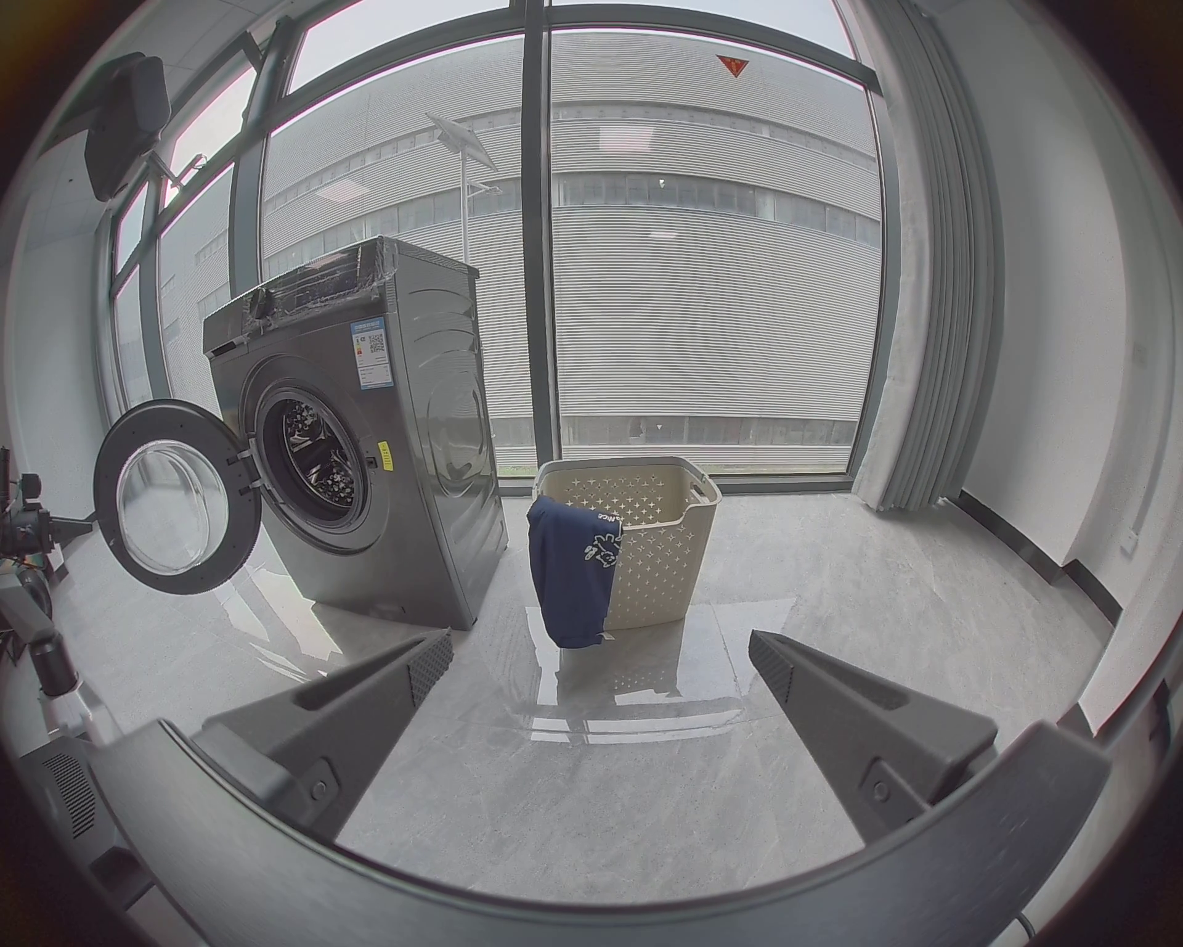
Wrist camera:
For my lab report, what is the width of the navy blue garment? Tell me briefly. Width-wise, the navy blue garment comes in at 6.2 inches.
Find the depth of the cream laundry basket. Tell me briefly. The depth of the cream laundry basket is 23.5 inches.
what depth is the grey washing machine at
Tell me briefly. In camera coordinates, the grey washing machine has a depth of 19.0 inches.
